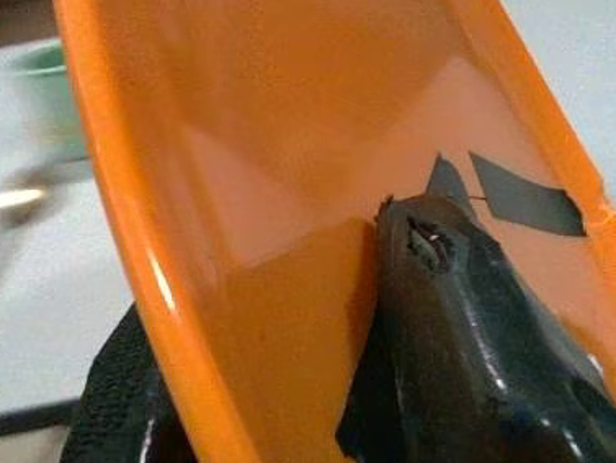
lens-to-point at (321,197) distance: 96 millimetres
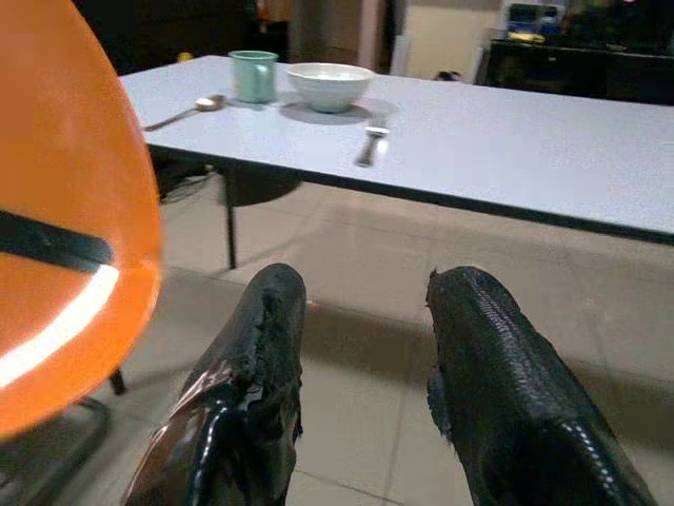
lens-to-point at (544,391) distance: 59 millimetres
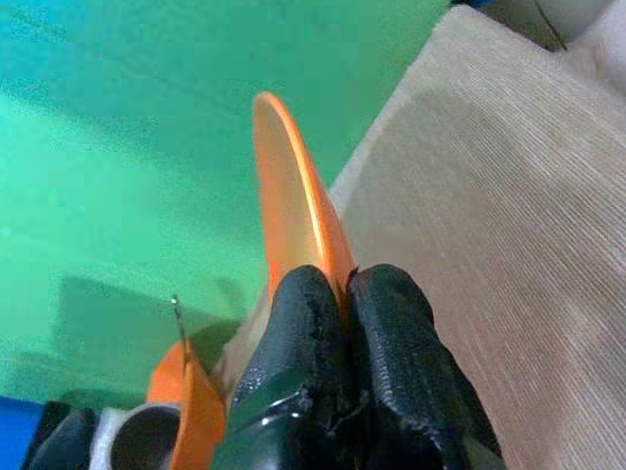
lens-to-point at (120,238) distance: 427 millimetres
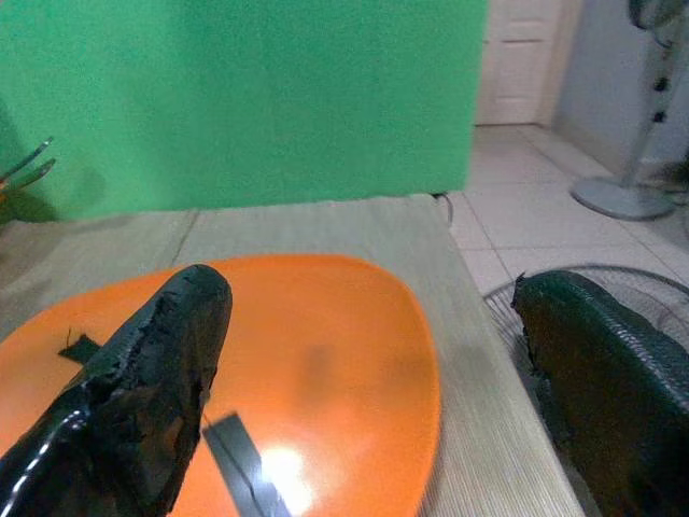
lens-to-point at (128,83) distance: 341 millimetres
